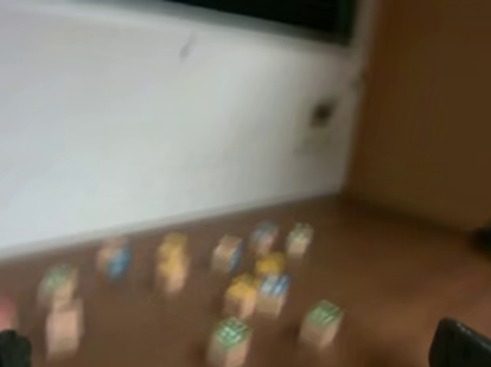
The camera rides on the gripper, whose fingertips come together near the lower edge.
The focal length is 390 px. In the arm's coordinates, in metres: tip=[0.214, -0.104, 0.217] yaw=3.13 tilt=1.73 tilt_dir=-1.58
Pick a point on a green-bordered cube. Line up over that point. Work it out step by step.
Green-bordered cube: at (320, 324)
Where the gripper would land: below the image
Offset right in the image ≈ 0.132 m
Offset up in the image ≈ 0.310 m
Image right, in the arm's axes = (cos(yaw), sin(yaw)) = (cos(3.13), sin(3.13)) = (-1.000, 0.012)
Image up, in the arm's axes = (-sin(yaw), cos(yaw)) = (-0.012, -1.000)
Move = offset right × image right + offset up × image up = 0.132 × (-1.000, 0.012) + 0.310 × (-0.012, -1.000) = (-0.136, -0.308) m
Target = tip + move = (0.214, -0.104) + (-0.136, -0.308) = (0.078, -0.412) m
Length of the move = √((-0.136)² + (-0.308)²) = 0.337 m
Lined up before moving (within 0.02 m)? 0.337 ≥ 0.02, so no
